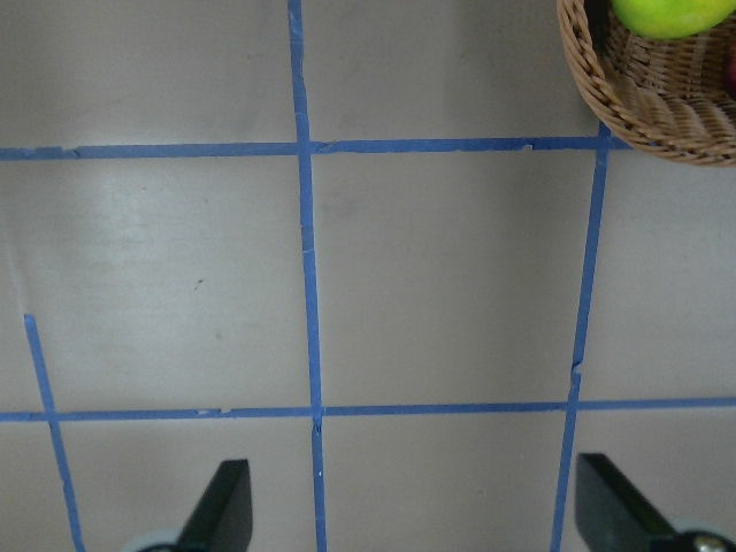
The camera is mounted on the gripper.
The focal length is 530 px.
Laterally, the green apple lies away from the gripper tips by 164 millimetres right.
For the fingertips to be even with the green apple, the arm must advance 199 millimetres.
